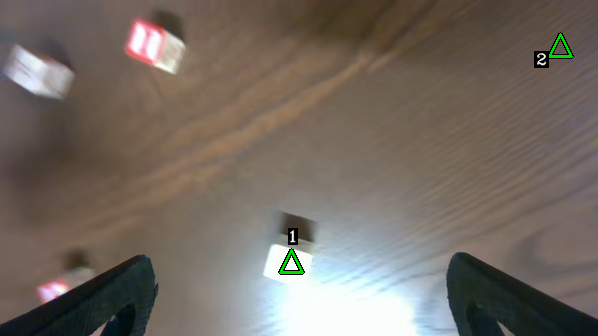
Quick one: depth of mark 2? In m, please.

About 0.228 meters.

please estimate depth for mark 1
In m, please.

About 0.242 meters.

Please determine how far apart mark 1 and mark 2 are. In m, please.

About 0.265 meters.

